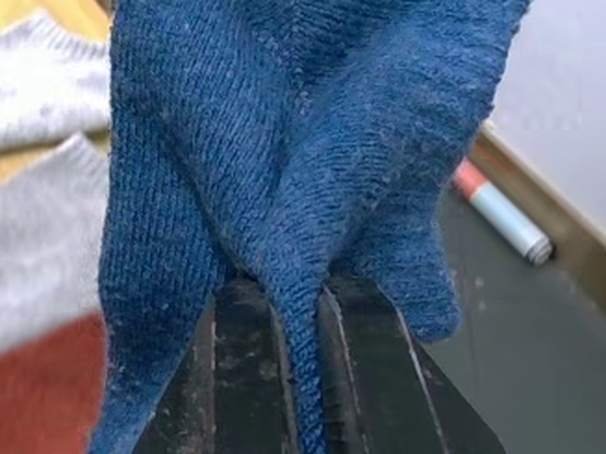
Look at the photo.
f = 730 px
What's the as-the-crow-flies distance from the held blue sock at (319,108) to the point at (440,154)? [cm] 1.9 centimeters.
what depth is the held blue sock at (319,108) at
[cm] 11.1 centimeters.
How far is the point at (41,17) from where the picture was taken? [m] 0.369 meters.
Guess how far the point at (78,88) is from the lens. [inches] 13.5 inches.
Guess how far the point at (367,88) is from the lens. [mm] 110 millimeters.
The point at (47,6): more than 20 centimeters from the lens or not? Yes.
